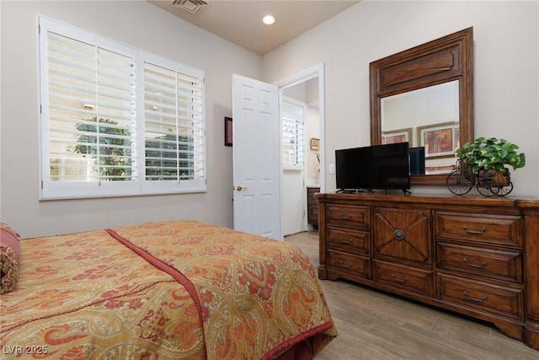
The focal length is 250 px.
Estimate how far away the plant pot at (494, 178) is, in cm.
186.7
